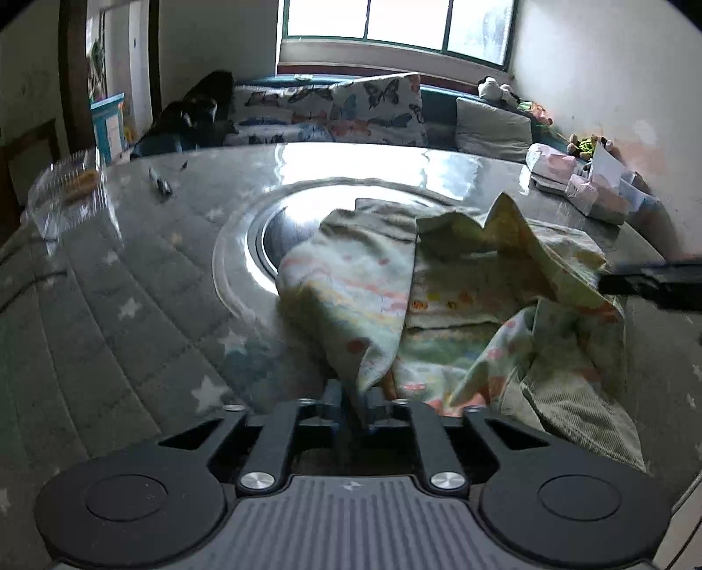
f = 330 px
* **camera range to the spot at pixel 270,204 (millimeters):** 375
* **distance camera to the spot at pixel 166,84 (millimeters):** 1474
* **farther target (the spot at pixel 174,69, the spot at pixel 141,366):** spot at pixel 174,69
* **measured depth of the spot at pixel 307,226 (millimeters):** 343
